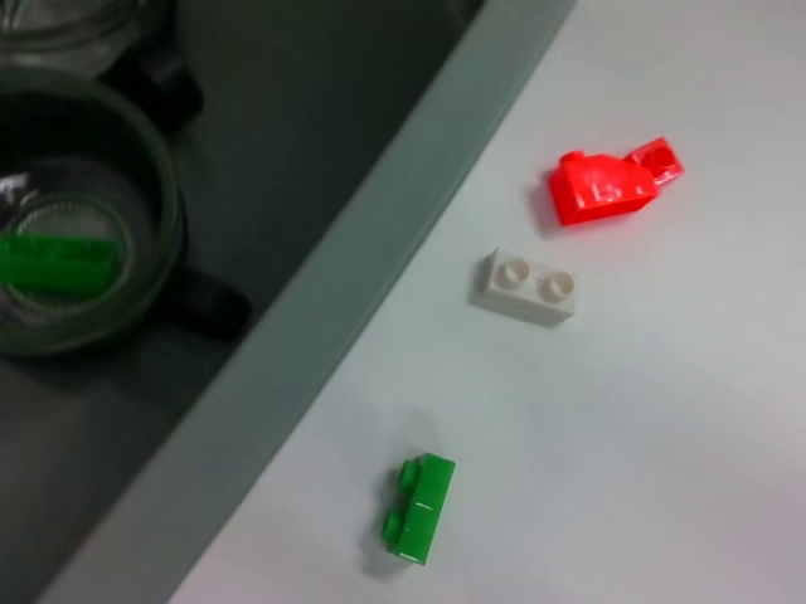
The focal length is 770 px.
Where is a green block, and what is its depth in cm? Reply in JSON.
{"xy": [418, 506], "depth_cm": 23.0}
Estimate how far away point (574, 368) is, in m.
0.264
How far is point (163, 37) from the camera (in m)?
0.258
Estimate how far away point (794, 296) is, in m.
0.286
